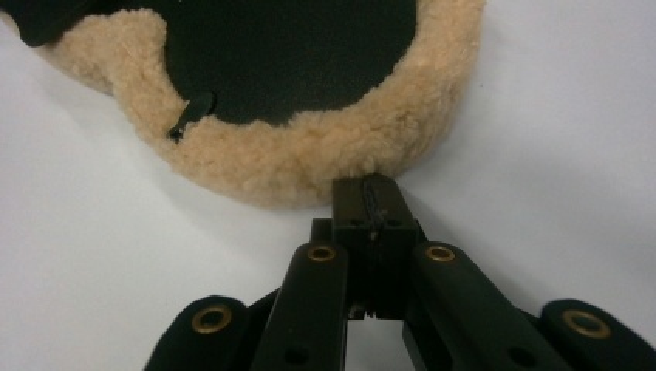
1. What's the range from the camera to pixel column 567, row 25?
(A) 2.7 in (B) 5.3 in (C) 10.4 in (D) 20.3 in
B
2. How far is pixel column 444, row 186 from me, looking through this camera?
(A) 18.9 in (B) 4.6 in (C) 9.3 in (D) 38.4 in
B
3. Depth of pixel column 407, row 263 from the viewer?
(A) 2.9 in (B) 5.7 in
A
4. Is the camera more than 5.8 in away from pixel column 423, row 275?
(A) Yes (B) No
B
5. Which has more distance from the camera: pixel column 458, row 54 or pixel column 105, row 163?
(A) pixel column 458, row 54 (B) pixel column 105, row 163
B
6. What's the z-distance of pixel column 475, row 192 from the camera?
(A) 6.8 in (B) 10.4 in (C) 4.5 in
C
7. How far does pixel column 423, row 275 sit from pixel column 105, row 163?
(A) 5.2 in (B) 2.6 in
A
